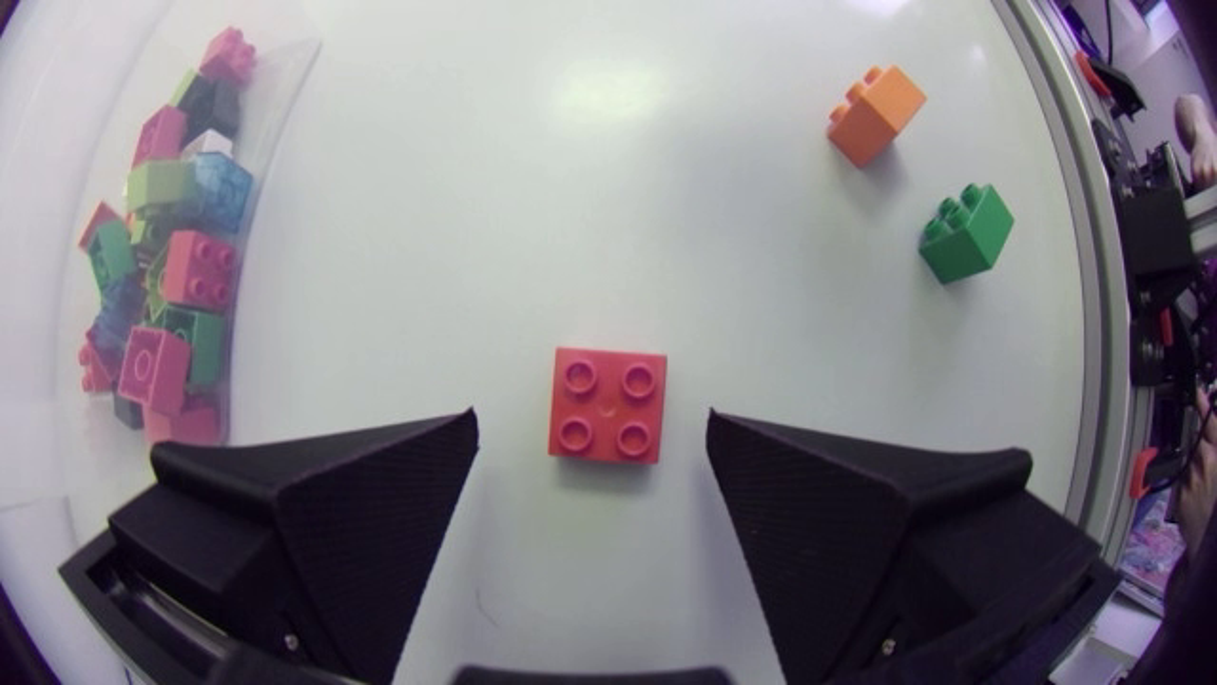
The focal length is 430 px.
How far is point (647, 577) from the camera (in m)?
0.13
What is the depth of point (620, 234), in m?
0.14
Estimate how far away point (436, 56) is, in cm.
16.0
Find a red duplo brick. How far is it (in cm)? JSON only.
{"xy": [609, 404], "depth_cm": 11.7}
